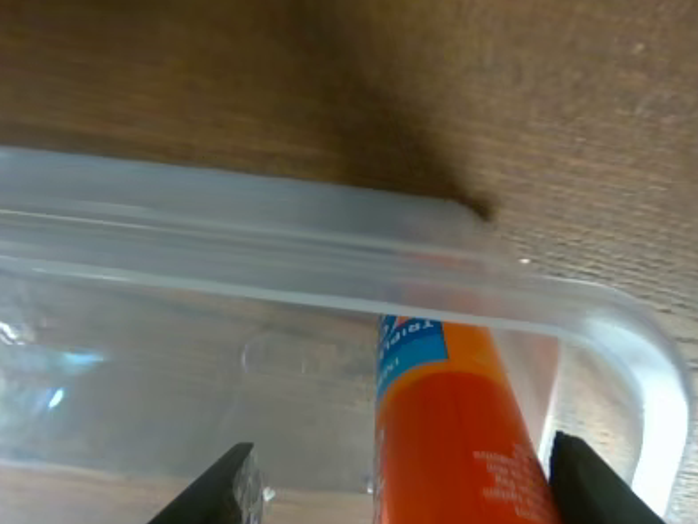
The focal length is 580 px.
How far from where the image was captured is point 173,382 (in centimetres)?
20.0

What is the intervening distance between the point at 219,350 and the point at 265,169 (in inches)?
2.49

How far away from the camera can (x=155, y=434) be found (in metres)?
0.207

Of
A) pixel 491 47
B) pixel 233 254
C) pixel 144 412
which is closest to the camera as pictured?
pixel 491 47

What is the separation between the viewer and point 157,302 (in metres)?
0.191

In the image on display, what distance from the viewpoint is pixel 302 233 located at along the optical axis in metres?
0.180

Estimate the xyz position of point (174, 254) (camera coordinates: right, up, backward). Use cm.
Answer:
(-5.5, 0.2, -18.6)

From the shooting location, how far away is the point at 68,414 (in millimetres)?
207

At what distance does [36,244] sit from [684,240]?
203mm

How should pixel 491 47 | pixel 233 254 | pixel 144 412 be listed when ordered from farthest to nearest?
1. pixel 144 412
2. pixel 233 254
3. pixel 491 47

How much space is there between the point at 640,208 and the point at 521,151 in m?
0.041

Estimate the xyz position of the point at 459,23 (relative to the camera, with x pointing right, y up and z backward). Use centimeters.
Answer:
(3.1, 6.6, -15.8)

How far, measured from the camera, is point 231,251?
0.184m

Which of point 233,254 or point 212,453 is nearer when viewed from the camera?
point 233,254

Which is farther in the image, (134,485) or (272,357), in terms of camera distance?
(134,485)

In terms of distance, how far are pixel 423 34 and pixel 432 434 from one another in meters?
0.114

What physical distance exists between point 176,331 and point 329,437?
0.064 meters

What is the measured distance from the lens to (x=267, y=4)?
0.161 meters

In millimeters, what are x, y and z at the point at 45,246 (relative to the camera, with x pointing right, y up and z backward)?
(-96, 5, -188)

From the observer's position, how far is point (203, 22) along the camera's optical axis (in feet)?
0.536

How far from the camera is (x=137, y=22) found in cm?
16.5

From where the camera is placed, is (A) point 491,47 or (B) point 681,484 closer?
(A) point 491,47
